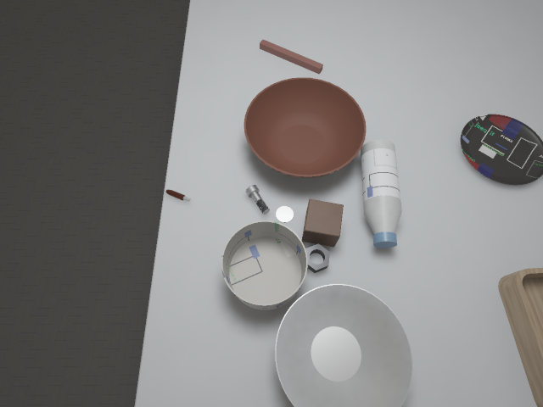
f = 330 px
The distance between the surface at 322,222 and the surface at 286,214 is 7.0 centimeters.
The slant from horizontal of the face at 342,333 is 1°.
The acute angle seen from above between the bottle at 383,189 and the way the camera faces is 4°.
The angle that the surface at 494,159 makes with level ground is 0°.
